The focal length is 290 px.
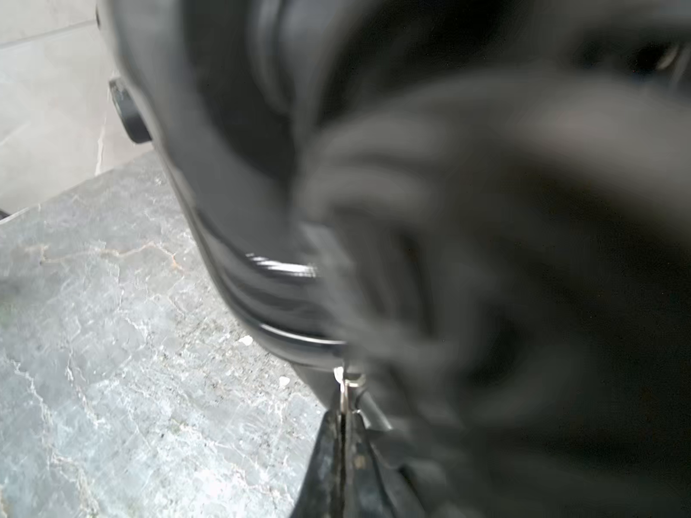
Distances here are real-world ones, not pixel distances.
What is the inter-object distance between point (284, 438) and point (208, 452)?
53 mm

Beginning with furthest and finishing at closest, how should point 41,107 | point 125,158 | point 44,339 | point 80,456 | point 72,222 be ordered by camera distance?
point 125,158, point 41,107, point 72,222, point 44,339, point 80,456

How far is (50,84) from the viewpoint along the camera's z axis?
49.1cm

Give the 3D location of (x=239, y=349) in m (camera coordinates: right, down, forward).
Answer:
(-0.089, 0.071, 0.246)

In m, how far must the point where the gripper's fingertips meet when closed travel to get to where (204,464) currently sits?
0.158

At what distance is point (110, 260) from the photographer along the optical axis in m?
0.352

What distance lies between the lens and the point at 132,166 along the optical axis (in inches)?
20.02

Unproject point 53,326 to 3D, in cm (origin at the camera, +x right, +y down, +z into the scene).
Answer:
(-29.4, 6.3, 29.6)

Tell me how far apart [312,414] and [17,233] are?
516 millimetres

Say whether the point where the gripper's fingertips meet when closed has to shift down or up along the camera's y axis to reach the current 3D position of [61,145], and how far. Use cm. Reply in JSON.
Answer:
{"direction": "up", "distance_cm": 24.3}

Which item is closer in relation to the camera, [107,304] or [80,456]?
[80,456]

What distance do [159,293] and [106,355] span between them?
6.6 cm

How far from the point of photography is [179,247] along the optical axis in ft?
1.139

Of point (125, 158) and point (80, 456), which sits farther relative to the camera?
point (125, 158)

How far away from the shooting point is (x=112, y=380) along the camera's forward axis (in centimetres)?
24.7

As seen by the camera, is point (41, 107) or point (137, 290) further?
point (41, 107)

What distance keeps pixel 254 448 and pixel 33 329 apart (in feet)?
0.911

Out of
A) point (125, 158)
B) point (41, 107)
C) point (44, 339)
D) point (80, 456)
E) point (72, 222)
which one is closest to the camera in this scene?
point (80, 456)

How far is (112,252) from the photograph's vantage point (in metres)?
0.362

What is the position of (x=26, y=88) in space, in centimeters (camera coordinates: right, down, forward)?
(-51.5, -25.8, 47.7)

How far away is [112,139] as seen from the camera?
574 millimetres

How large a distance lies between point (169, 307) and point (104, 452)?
11.6 cm

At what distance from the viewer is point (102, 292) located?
1.045 ft

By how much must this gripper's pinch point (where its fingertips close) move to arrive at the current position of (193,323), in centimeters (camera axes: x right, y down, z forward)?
(-14.3, 0.5, 17.7)

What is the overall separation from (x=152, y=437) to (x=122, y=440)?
24mm

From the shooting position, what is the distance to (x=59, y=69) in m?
0.490
